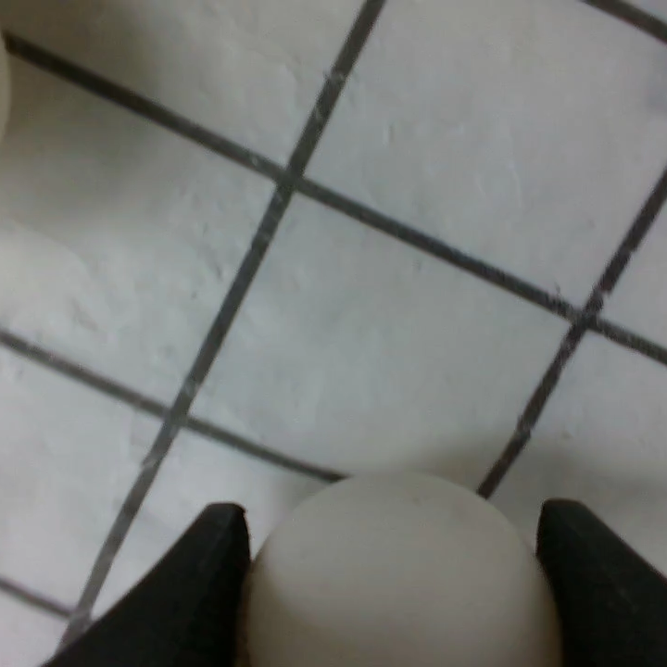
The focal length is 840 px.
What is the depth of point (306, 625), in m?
0.093
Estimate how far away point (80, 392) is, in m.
0.121
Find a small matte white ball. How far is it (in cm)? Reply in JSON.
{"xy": [400, 582], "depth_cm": 9.3}
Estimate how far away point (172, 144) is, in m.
0.114
